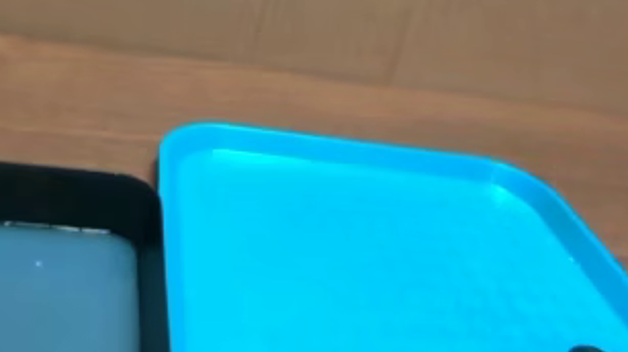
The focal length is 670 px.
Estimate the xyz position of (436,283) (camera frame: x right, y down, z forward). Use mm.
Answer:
(73, 65, 419)

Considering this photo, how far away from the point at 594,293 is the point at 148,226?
11.45 inches

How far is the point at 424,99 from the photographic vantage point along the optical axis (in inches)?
26.31

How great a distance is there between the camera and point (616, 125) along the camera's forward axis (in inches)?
29.27

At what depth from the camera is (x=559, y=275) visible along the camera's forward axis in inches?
18.24

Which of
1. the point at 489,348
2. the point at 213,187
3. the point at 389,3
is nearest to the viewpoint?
the point at 489,348

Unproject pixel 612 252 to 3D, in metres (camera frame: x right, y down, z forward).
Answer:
(0.214, 0.055, 0.512)

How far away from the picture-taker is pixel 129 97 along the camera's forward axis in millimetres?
514

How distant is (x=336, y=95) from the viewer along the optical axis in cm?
62.3

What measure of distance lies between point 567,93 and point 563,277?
351 mm

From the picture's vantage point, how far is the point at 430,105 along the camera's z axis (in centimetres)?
66.3

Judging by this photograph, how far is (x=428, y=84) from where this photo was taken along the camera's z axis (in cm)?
70.3

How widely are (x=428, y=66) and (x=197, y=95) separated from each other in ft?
0.850

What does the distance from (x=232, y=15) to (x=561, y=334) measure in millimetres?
377

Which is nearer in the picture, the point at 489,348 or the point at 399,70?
the point at 489,348

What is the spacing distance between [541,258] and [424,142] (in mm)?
152

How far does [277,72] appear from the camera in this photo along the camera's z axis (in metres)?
0.634

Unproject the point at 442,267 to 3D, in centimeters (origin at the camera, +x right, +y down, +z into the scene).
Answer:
(7.9, 5.7, 43.5)

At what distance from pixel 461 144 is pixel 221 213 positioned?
0.880 ft

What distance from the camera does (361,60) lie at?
0.665 metres

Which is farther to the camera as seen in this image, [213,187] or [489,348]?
[213,187]

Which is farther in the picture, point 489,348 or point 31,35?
point 31,35

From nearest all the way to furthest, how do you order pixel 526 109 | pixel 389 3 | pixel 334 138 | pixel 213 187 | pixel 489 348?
1. pixel 489 348
2. pixel 213 187
3. pixel 334 138
4. pixel 389 3
5. pixel 526 109
